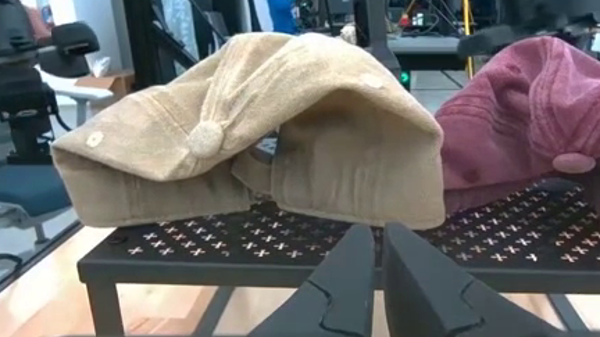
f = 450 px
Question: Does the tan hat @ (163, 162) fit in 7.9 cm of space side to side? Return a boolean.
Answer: false

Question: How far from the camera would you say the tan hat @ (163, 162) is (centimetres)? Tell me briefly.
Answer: Measured from the camera, the tan hat @ (163, 162) is 21.2 cm away.

